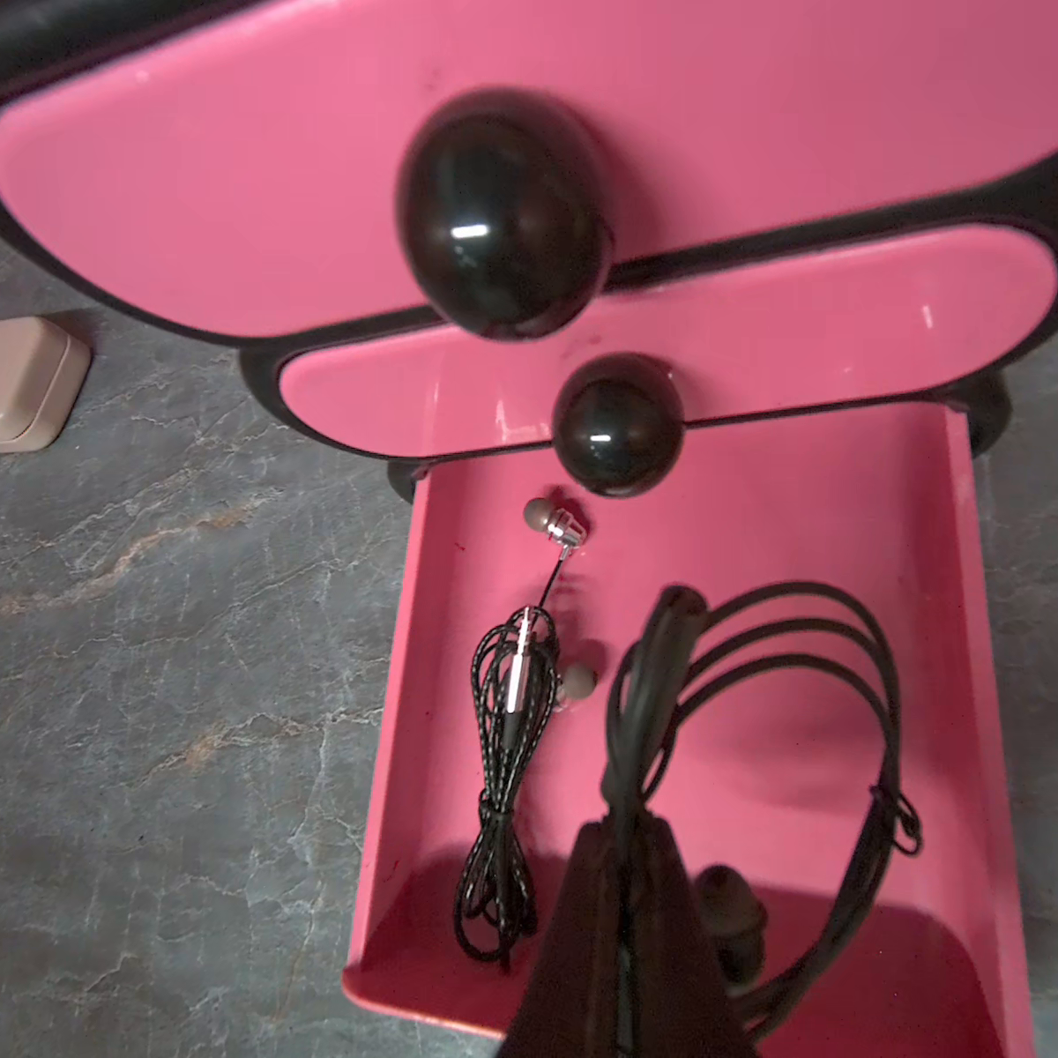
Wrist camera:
Next: the pink bottom drawer or the black knob seen at (496, 211), which is closer to the camera?
Answer: black knob
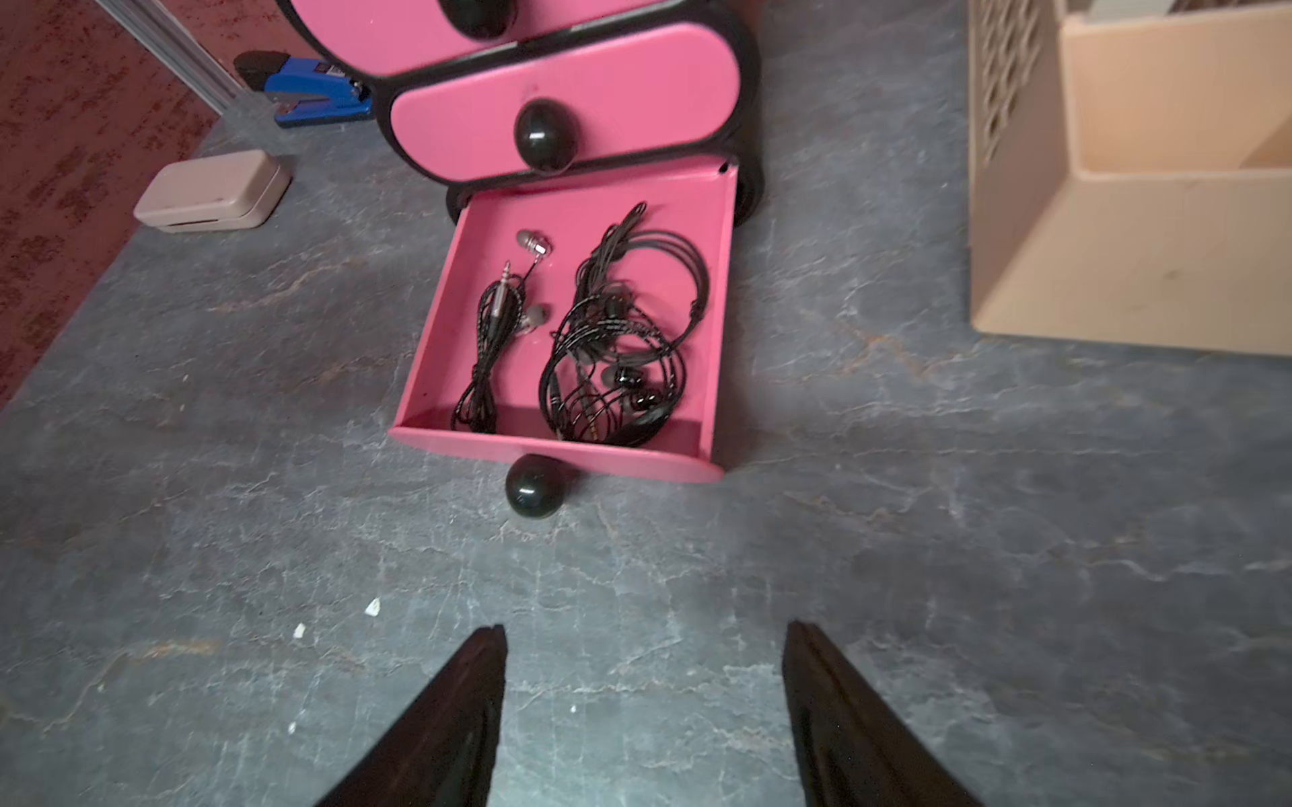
Next: the bottom drawer or the black knob seen at (545, 122), which is closer to the camera?
Answer: black knob
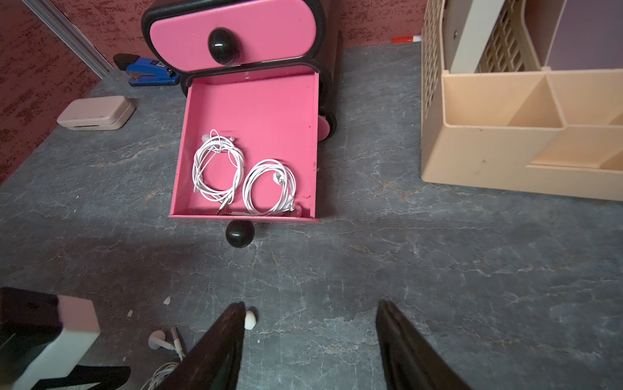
Next: the black knob seen at (221, 39) or the pink bottom drawer, which is closer to the camera?
Answer: black knob
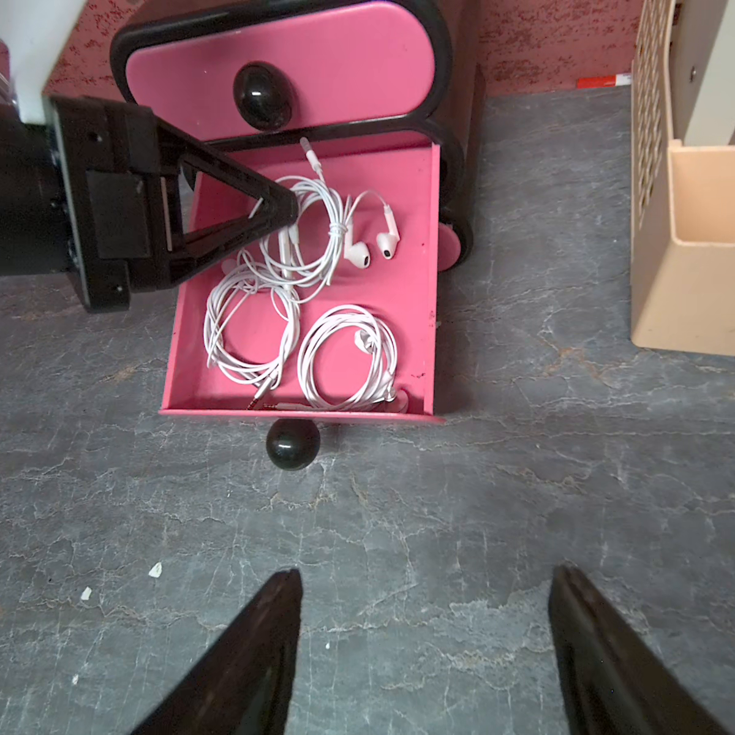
Next: the black knob seen at (261, 87) or the pink bottom drawer, which is closer to the camera?
Answer: black knob
